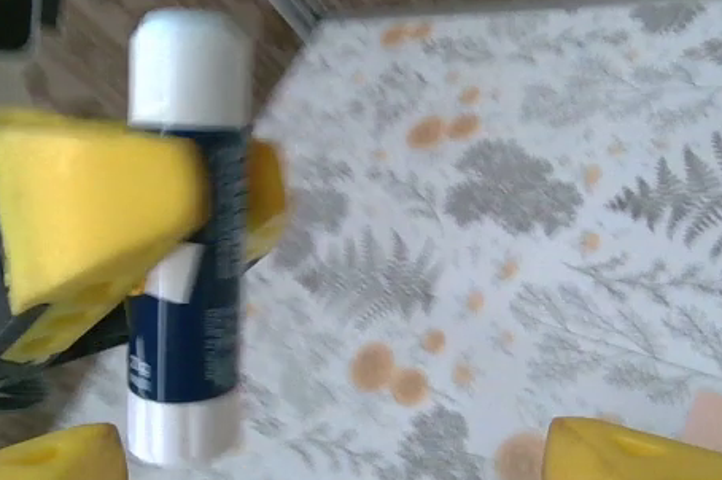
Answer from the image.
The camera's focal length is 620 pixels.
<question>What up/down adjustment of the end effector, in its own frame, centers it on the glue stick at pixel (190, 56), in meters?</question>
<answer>0.049 m up</answer>
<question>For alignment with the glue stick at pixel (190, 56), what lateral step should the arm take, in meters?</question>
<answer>0.027 m to the left</answer>
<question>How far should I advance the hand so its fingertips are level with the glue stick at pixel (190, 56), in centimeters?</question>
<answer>5.2 cm</answer>
